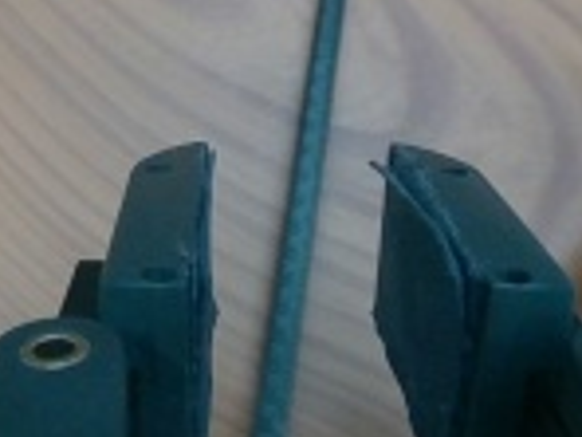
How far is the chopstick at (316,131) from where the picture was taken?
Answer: Roughly 16.5 cm.
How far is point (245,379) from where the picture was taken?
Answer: Roughly 15.0 cm.
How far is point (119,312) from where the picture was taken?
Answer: Roughly 7.5 cm.
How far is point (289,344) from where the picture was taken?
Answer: Roughly 15.2 cm.
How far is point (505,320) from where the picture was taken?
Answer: Roughly 7.7 cm.
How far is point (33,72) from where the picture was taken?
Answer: Roughly 16.2 cm.
